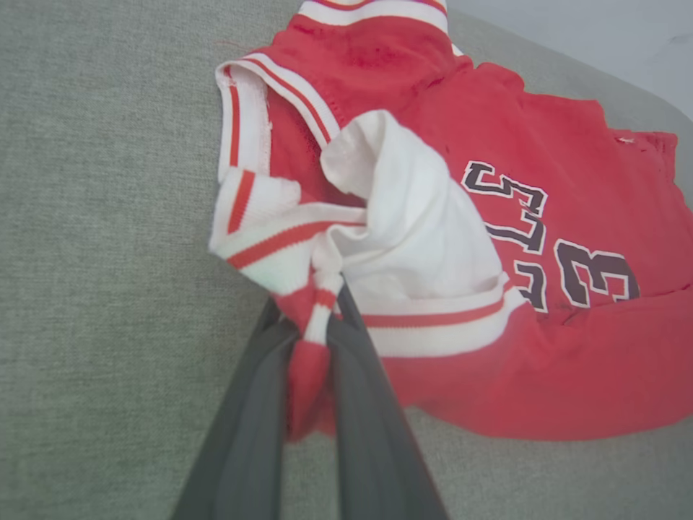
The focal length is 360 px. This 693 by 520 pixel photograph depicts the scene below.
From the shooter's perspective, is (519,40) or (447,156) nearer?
(447,156)

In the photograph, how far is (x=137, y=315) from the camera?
0.129m

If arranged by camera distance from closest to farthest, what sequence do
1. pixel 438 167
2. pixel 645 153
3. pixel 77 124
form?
pixel 438 167, pixel 77 124, pixel 645 153

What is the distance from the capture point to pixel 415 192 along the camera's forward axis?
11.1 centimetres

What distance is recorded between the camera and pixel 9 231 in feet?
0.391

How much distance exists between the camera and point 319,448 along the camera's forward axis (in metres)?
0.142

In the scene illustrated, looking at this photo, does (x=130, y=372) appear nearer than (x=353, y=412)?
No

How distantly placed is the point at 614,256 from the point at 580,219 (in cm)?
3.8

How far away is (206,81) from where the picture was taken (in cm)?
17.3

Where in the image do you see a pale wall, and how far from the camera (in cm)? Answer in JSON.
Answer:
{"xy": [626, 43], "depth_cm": 58.7}

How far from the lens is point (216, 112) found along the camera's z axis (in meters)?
0.169

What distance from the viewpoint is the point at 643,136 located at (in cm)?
34.2

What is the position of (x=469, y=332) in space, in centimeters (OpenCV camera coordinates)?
(4.2, 2.5, 12.5)

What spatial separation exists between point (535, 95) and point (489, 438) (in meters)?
0.252

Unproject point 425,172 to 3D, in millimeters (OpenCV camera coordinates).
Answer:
(26, -29, 116)

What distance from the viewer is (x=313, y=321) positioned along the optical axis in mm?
79

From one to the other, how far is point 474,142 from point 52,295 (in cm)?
23.6

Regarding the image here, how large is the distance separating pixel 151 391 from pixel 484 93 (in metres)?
0.267
